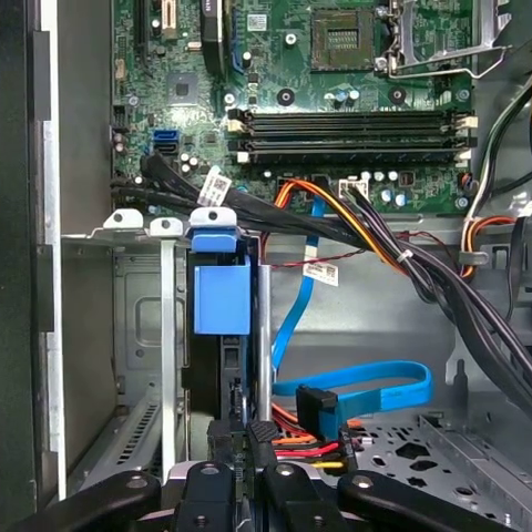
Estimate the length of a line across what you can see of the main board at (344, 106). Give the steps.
Real size ≈ 24.4 cm
Opposite edges: (113, 106), (471, 106)
Size in pixels = 471 − 113 = 358 px
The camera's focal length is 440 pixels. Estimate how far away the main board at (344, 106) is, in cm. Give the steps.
Distance = focal length × real size ÷ size in pixels = 440 × 24.4 ÷ 358 = 30.0 cm
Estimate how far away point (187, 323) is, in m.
0.172
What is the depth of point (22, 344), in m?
0.155
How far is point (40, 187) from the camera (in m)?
0.158
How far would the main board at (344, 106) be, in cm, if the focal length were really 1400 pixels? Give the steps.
Distance = focal length × real size ÷ size in pixels = 1400 × 24.4 ÷ 358 = 95.4 cm
